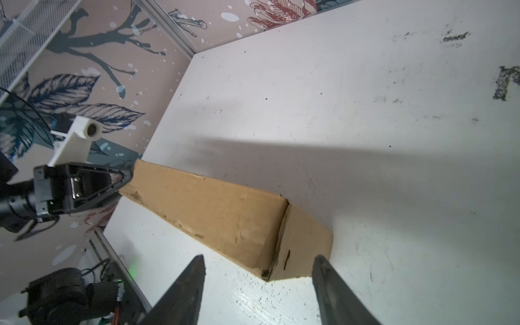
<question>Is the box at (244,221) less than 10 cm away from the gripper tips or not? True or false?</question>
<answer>true</answer>
